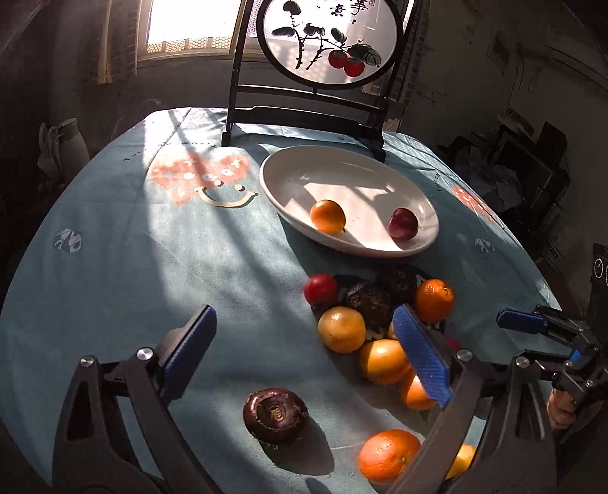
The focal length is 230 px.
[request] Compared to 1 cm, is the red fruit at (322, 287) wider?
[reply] yes
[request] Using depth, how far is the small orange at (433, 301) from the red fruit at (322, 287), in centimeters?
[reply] The distance from the small orange at (433, 301) to the red fruit at (322, 287) is 10.9 cm.
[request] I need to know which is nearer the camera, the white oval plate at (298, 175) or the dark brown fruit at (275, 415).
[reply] When the white oval plate at (298, 175) and the dark brown fruit at (275, 415) are compared by distance to the camera, the closer is the dark brown fruit.
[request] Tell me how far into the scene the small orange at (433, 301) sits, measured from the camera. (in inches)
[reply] Along the camera's viewing axis, the small orange at (433, 301) is 7.5 in out.
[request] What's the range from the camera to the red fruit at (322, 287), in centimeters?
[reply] Looking through the camera, the red fruit at (322, 287) is about 18.9 cm away.
